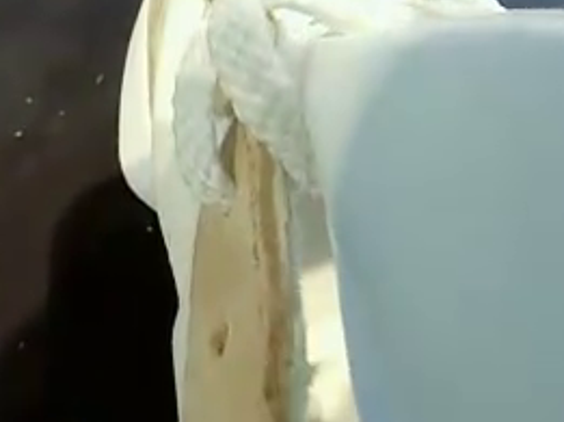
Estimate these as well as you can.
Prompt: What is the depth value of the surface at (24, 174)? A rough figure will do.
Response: The depth is 139 mm.

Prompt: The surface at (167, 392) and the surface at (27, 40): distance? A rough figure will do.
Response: Around 142 mm, point to point.

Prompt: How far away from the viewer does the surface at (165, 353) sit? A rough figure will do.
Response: 139 mm or so.

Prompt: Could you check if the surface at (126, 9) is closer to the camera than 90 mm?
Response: No

